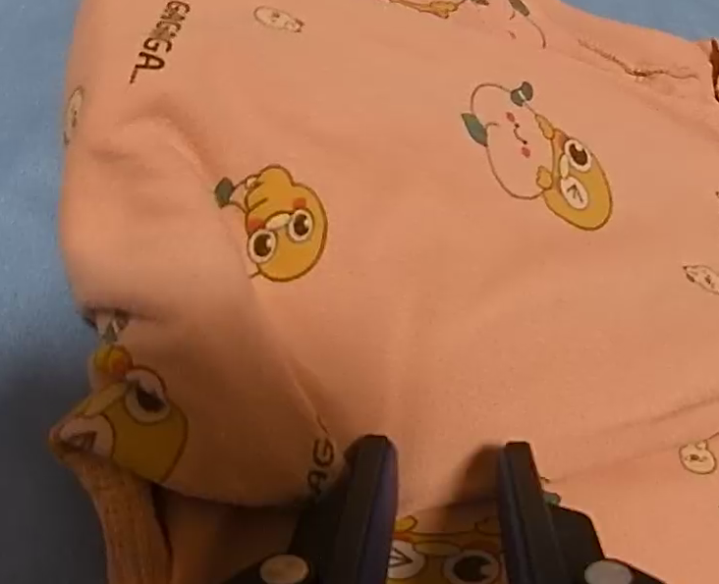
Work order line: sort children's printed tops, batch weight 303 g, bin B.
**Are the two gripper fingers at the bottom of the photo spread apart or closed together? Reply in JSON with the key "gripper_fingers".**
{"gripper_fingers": "spread apart"}

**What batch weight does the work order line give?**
The work order line gives a batch weight of 303 g.

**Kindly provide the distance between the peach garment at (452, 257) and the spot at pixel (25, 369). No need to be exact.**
about 9 cm

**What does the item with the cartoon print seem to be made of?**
Soft fabric, possibly cotton

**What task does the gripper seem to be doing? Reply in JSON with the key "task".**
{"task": "handling a piece of clothing, perhaps to grasp or fold it"}

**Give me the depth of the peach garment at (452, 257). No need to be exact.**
about 13 cm

